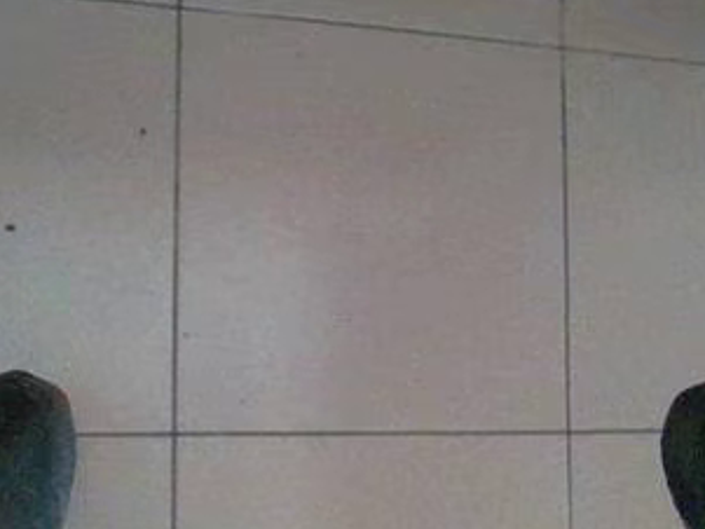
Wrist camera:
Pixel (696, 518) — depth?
97mm
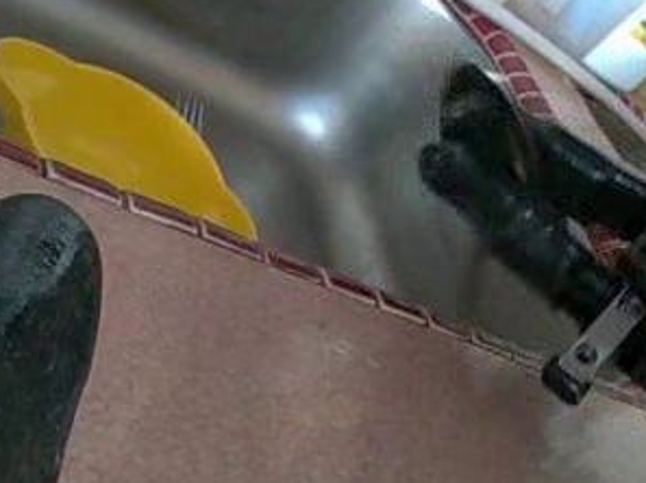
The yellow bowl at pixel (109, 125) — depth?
403mm
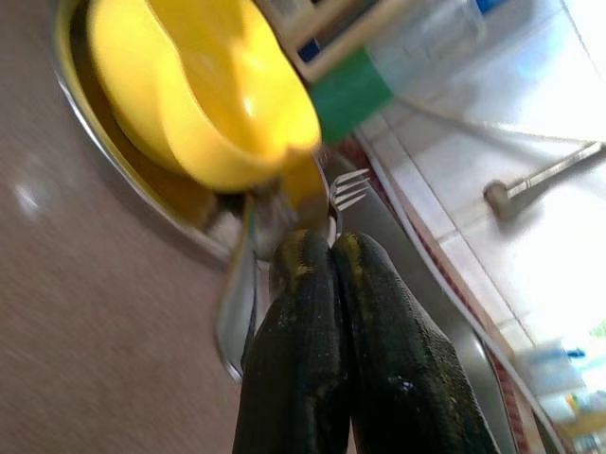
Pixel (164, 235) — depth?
157mm
